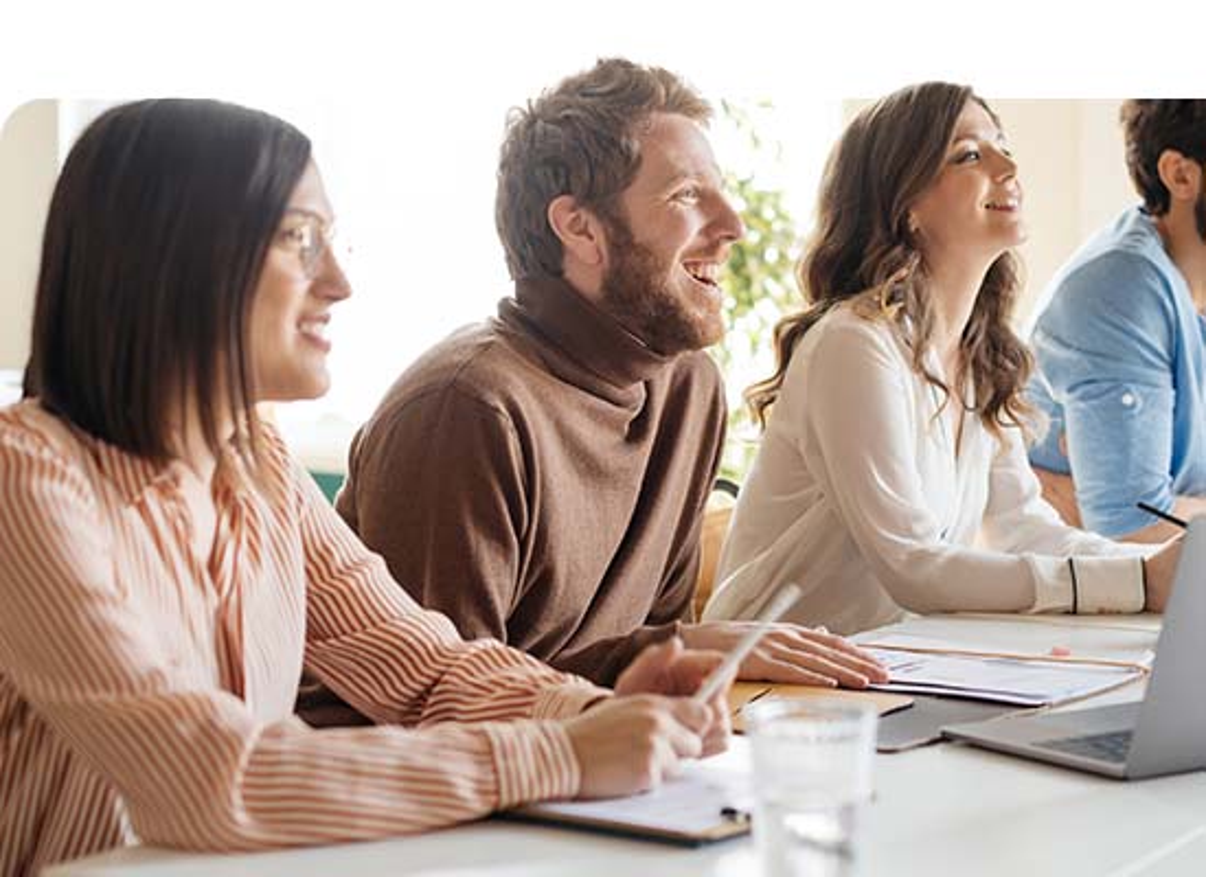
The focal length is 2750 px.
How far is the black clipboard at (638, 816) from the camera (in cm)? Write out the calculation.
Edges: (508, 812), (749, 812)
Actual span ≈ 15.8 cm
Span in the image = 749 - 508 = 241 px
Distance = focal length * actual span / span in the image = 2750 * 15.8 / 241 = 180.3 cm
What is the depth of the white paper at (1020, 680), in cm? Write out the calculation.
Edges: (872, 654), (1137, 675)
Actual span ≈ 22.4 cm
Span in the image = sqrt((1137 - 872)^2 + (675 - 654)^2) = 266 px
Distance = focal length * actual span / span in the image = 2750 * 22.4 / 266 = 231.6 cm
